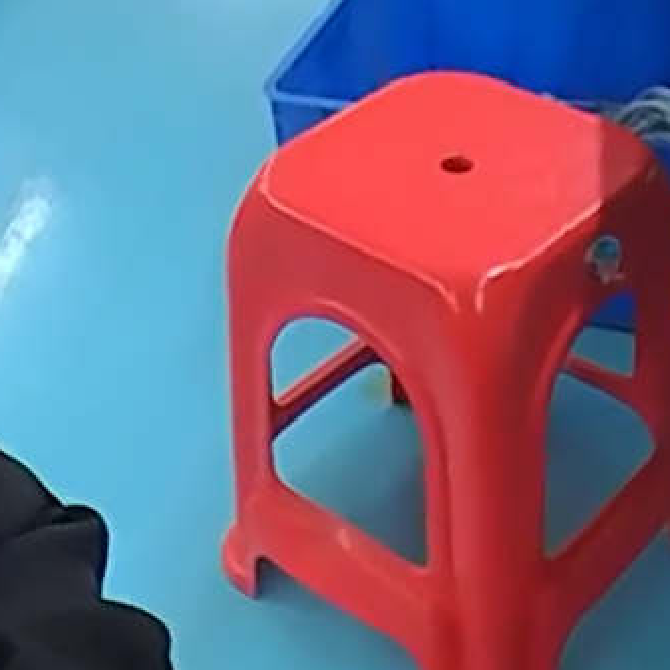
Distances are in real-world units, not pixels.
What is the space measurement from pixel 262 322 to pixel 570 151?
0.32 meters

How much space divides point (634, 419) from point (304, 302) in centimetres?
47.2

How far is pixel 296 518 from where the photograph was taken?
1.22m

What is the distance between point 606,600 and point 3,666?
1137 millimetres

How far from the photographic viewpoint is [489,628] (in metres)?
1.12

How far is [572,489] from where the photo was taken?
143.2 centimetres

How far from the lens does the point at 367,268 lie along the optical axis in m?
1.03

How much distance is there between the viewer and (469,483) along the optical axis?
3.481 feet

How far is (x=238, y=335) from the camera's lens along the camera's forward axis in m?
1.19

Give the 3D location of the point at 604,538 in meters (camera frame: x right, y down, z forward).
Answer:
(0.301, 0.227, 1.373)

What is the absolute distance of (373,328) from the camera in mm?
1044

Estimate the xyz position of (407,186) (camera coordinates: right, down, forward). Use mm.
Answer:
(64, -129, 1094)

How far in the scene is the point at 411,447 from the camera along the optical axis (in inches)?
61.04

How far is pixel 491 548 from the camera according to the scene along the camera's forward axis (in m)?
1.08

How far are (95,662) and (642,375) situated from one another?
1.12 meters

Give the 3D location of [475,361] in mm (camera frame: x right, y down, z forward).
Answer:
(116, 22, 1027)

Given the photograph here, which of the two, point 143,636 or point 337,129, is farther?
point 337,129

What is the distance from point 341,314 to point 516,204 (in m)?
0.17

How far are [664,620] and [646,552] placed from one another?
8.0 centimetres
